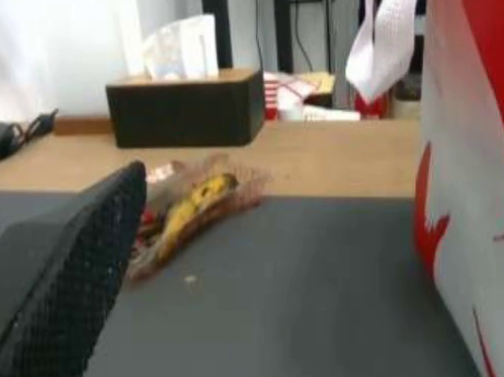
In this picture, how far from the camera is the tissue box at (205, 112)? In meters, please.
0.738
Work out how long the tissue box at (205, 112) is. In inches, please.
9.4
